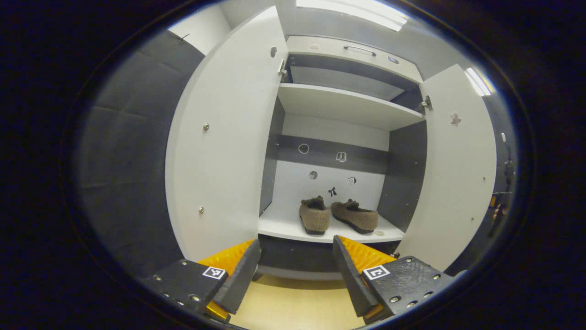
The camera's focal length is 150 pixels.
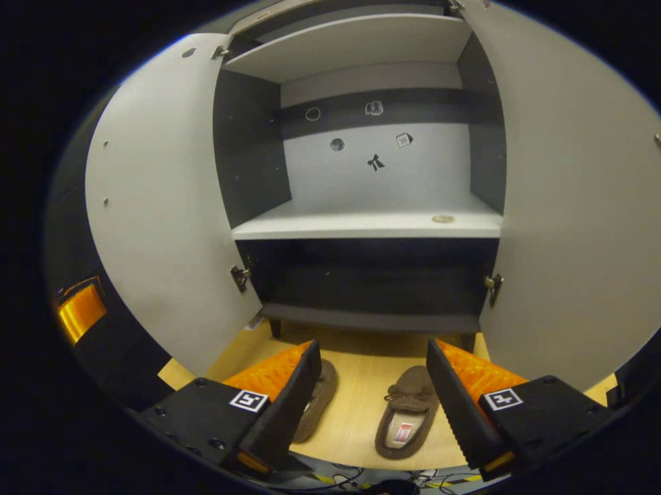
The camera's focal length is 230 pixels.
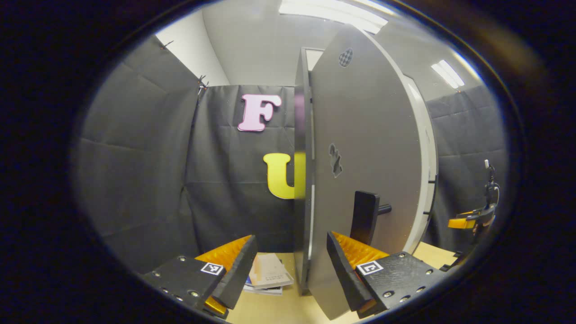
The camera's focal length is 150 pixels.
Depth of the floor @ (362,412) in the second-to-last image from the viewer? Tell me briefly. 29.0cm, roughly.
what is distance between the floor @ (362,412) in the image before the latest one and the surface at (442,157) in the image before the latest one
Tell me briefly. My estimate is 65.3cm.
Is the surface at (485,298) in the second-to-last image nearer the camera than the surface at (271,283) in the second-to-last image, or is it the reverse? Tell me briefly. The surface at (485,298) in the second-to-last image is closer.
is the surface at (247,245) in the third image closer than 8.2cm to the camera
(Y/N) N
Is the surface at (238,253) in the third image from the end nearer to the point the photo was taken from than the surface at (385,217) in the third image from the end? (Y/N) Y
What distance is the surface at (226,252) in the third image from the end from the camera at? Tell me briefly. The depth is 9.5cm.
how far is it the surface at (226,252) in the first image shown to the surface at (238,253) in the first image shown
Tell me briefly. Roughly 1.1cm in a straight line.
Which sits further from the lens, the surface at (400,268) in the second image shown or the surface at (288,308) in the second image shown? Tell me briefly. The surface at (400,268) in the second image shown, by depth.
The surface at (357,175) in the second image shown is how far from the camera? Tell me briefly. It's about 53.9cm away.
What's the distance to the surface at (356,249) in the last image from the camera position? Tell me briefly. 9.0cm from the camera.
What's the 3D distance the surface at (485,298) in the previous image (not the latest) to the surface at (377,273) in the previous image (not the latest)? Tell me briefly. Around 26.4cm, point to point.
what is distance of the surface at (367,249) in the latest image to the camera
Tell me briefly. Somewhere near 8.5cm.
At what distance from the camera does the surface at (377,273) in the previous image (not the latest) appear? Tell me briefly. Around 51.7cm.
